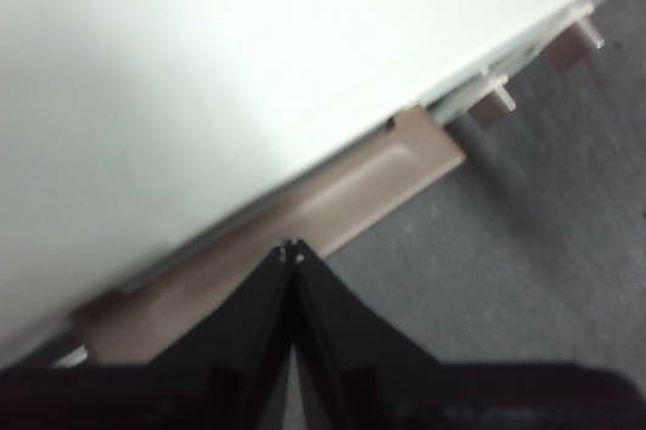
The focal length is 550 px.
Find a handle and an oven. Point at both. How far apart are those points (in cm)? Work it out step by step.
Handle: pixel (378, 190), depth ≈ 18.5 cm
Oven: pixel (197, 37), depth ≈ 18.0 cm
Difference in the image plane ≈ 7.8 cm
Depth difference = 18.5 − 18.0 = 0.5 cm
Straight-line distance = √(difference in the image plane² + depth difference²) = √(7.8² + 0.5²) = 7.8 cm
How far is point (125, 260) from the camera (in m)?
0.16
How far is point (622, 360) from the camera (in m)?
0.38
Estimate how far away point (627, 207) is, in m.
0.43
